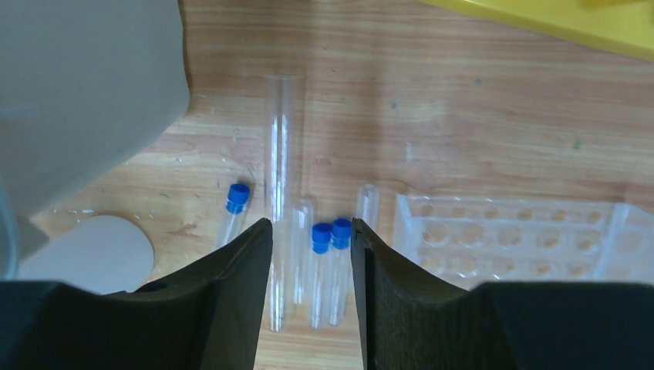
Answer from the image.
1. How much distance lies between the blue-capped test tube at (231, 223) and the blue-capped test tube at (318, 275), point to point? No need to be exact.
70 mm
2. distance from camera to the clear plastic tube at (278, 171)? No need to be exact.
208 mm
